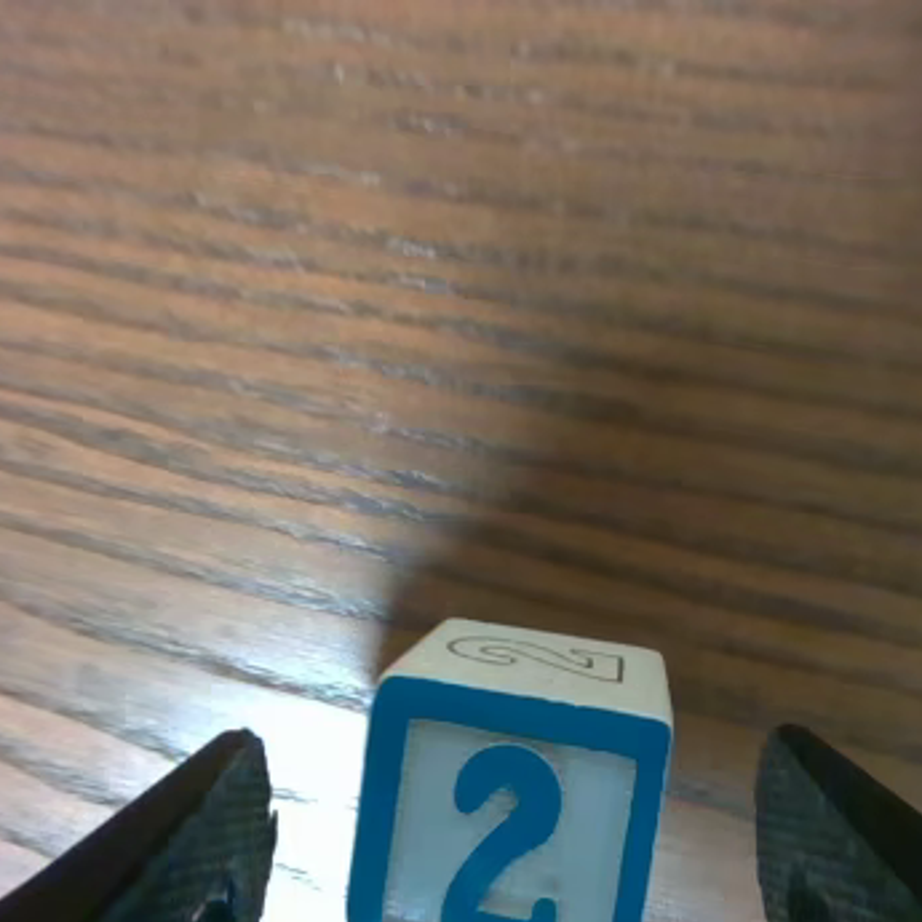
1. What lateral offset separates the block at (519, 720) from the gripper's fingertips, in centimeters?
right by 0.2 cm
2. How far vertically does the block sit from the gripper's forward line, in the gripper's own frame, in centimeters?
up by 1.6 cm
